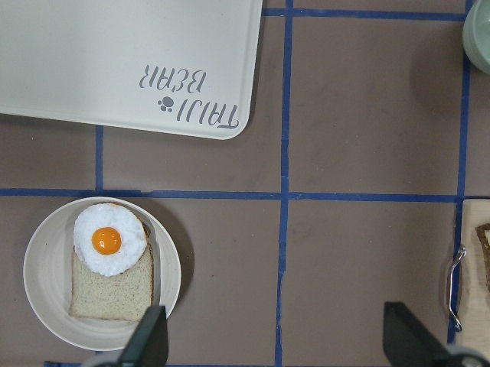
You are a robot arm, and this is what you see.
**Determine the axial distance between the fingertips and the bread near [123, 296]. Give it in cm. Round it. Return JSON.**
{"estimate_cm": 29}

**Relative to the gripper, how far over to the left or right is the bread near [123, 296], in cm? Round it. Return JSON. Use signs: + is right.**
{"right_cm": -17}

